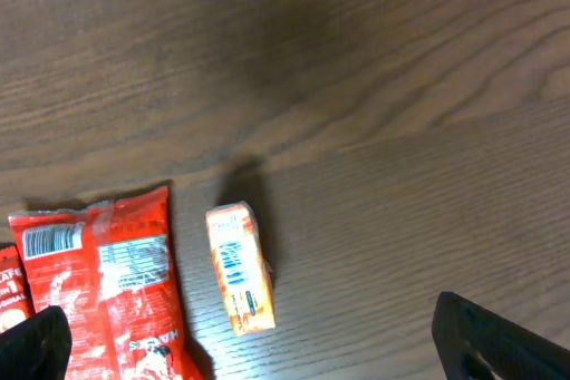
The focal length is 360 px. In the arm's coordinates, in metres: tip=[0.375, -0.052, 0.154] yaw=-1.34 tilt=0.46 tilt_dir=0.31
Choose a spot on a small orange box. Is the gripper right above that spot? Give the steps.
Small orange box: pixel (237, 255)
Going straight down, the gripper lands at: (250, 265)
Offset right in the image ≈ -0.008 m
Offset up in the image ≈ 0.006 m
Image right, in the arm's axes = (cos(yaw), sin(yaw)) = (cos(-1.34), sin(-1.34)) = (0.229, -0.973)
Image up, in the arm's axes = (-sin(yaw), cos(yaw)) = (0.973, 0.229)
Move = offset right × image right + offset up × image up = -0.008 × (0.229, -0.973) + 0.006 × (0.973, 0.229) = (0.004, 0.009) m
Goal = tip + move = (0.375, -0.052) + (0.004, 0.009) = (0.379, -0.043) m
Distance to move = √(0.004² + 0.009²) = 0.010 m
Lined up (within 0.02 m)? 0.010 < 0.02, so yes
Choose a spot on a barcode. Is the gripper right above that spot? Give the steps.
Barcode: pixel (48, 240)
Going straight down, the gripper lands at: (250, 265)
Offset right in the image ≈ -0.133 m
Offset up in the image ≈ 0.012 m
Image right, in the arm's axes = (cos(yaw), sin(yaw)) = (cos(-1.34), sin(-1.34)) = (0.229, -0.973)
Image up, in the arm's axes = (-sin(yaw), cos(yaw)) = (0.973, 0.229)
Move = offset right × image right + offset up × image up = -0.133 × (0.229, -0.973) + 0.012 × (0.973, 0.229) = (-0.019, 0.132) m
Goal = tip + move = (0.375, -0.052) + (-0.019, 0.132) = (0.356, 0.080) m
Distance to move = √((-0.019)² + 0.132²) = 0.133 m
Lined up (within 0.02 m)? 0.133 ≥ 0.02, so no
